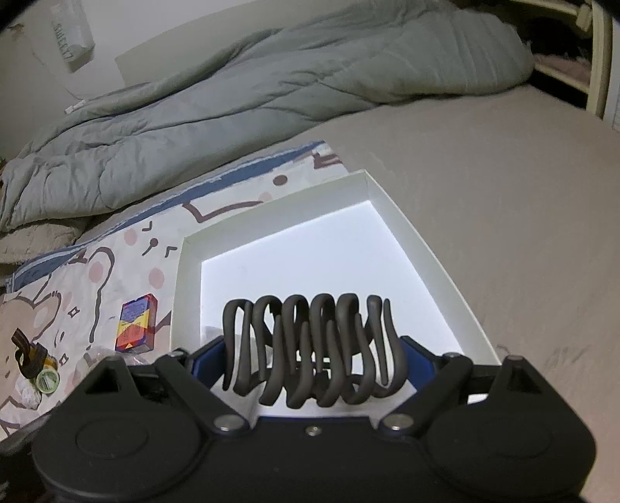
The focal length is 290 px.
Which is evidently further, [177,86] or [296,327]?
[177,86]

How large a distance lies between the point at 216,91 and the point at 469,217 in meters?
0.638

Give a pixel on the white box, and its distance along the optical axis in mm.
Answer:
(271, 209), 379 mm

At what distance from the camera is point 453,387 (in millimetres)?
68

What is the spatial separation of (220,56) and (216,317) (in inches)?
34.64

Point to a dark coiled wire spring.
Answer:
[295,329]

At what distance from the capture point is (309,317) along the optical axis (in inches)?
4.86

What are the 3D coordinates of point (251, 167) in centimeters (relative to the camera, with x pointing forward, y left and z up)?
(54.1, 12.8, 20.1)

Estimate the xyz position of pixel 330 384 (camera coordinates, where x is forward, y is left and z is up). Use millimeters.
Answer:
(107, -6, -46)

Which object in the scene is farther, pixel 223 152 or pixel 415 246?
pixel 223 152

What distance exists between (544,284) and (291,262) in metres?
0.320

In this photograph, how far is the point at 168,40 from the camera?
28.43 inches

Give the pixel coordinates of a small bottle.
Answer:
(33,356)

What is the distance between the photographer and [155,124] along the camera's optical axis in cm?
59.5

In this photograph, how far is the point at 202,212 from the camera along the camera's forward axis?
458 millimetres

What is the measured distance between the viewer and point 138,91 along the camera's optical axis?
0.668 metres

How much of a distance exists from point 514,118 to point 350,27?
0.583 meters

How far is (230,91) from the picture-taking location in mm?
585

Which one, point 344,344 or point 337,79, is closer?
point 344,344

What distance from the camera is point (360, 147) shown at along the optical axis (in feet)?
1.754
